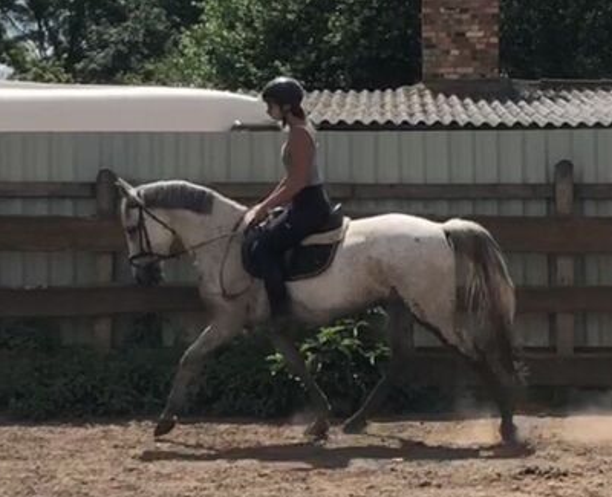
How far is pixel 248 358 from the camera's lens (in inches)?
418

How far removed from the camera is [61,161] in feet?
37.3

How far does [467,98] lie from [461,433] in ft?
21.8

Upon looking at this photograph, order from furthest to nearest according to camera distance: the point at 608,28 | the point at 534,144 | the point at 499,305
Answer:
the point at 608,28, the point at 534,144, the point at 499,305

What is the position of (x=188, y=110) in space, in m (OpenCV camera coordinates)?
(-1.09, -1.28, 12.91)

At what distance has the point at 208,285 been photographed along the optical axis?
9.59 metres

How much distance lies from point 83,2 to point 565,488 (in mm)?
57675

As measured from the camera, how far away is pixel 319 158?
11.2m

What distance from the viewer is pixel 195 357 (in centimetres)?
953

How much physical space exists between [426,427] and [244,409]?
4.72ft

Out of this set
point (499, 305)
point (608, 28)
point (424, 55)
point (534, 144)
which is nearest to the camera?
point (499, 305)

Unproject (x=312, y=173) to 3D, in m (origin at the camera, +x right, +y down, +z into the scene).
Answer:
(0.05, -0.50, 9.13)

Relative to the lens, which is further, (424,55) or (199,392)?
(424,55)

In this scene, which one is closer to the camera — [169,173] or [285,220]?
[285,220]

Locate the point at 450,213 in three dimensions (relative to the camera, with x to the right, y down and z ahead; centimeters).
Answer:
(118, -29, 1121)

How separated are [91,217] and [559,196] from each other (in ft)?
12.4

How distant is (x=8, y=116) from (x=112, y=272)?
2.71m

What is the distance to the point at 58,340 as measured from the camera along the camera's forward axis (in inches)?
440

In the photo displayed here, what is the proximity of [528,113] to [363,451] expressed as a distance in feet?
17.6

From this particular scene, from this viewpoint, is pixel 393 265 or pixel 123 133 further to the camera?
pixel 123 133

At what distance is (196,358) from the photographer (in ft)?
31.3

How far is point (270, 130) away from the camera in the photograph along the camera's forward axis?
12131 millimetres

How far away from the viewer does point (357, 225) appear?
944 cm
